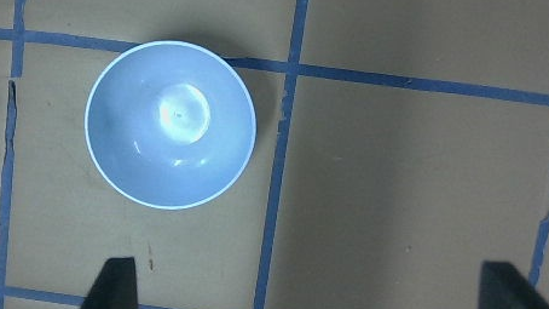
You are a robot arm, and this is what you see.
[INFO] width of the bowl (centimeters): 13.5
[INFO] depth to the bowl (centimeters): 48.7
